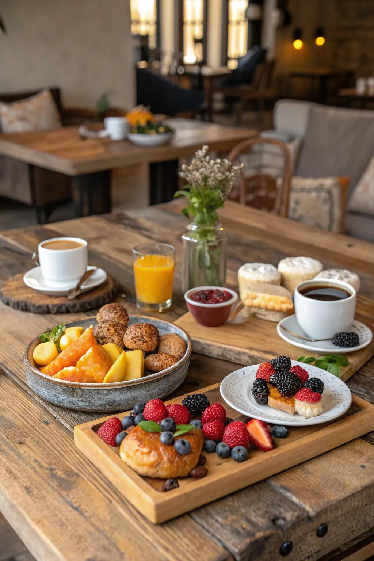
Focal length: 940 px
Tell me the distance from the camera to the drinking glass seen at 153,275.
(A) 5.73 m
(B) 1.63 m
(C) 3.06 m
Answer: B
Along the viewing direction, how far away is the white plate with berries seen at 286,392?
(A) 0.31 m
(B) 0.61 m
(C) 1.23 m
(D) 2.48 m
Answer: C
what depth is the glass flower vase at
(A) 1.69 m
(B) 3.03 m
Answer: A
